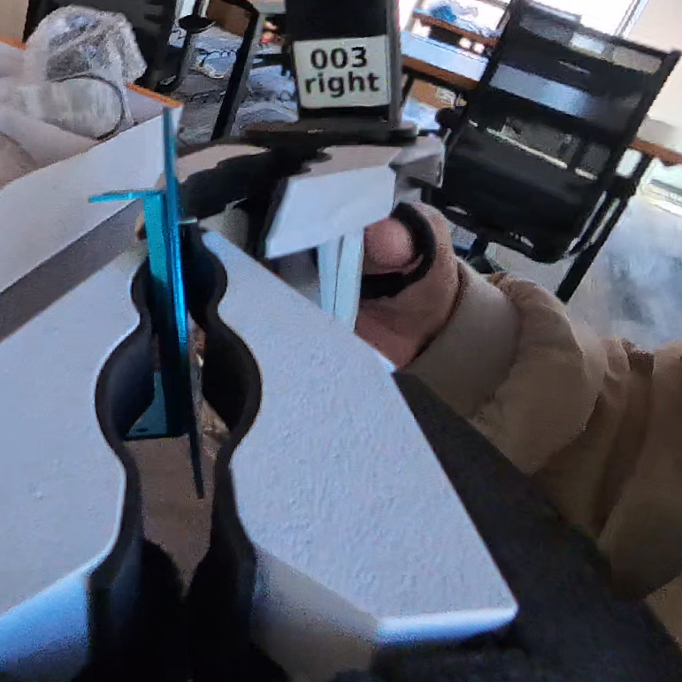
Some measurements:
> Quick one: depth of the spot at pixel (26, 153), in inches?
20.6 inches
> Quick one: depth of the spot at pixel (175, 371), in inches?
4.7 inches
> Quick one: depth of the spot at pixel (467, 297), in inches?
14.1 inches
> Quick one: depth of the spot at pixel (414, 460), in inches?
3.4 inches
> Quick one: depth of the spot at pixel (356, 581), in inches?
2.8 inches
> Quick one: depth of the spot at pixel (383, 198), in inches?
8.5 inches
